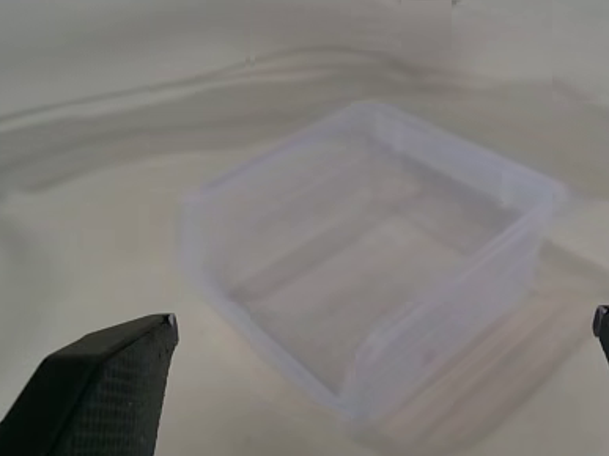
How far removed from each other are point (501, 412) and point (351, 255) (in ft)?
0.313

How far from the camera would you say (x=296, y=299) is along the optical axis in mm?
250

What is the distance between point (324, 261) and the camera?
26.4cm

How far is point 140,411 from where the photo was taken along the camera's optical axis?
85mm

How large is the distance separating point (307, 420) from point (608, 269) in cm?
13.2

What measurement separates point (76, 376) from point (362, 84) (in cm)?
33.4

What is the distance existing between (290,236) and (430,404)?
106mm

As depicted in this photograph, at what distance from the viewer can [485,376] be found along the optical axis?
20.9cm

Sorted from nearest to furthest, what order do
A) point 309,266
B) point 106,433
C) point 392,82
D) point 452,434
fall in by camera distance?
point 106,433, point 452,434, point 309,266, point 392,82

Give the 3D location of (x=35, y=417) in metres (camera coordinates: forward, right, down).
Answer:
(0.066, -0.028, 0.020)

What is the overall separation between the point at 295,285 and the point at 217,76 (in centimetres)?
20.7

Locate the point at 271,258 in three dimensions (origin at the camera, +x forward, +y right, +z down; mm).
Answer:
(270, -14, 14)

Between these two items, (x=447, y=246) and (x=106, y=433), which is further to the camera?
(x=447, y=246)

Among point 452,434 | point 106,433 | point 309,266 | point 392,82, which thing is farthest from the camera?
point 392,82

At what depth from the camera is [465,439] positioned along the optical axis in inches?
7.47

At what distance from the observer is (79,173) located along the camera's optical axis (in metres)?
0.344

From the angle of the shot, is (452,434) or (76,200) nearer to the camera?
(452,434)

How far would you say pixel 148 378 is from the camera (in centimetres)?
9.0

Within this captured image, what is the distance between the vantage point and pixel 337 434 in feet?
0.648

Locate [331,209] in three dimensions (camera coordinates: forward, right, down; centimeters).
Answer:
(28.8, 1.2, -0.8)

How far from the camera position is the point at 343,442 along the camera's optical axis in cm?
19.5

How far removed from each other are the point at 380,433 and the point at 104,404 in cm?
14.0

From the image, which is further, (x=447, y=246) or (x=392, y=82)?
(x=392, y=82)
